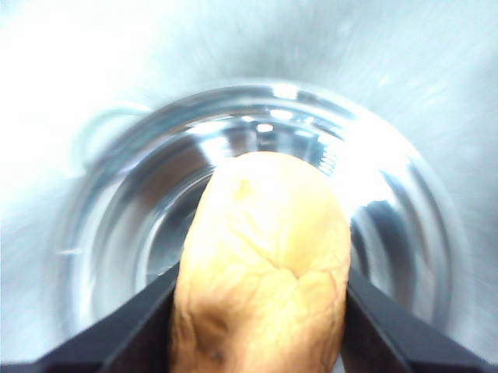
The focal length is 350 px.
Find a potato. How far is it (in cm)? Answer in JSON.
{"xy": [260, 293], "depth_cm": 9.1}
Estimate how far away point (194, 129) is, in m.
0.270
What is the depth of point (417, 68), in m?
0.387
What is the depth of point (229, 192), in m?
0.106
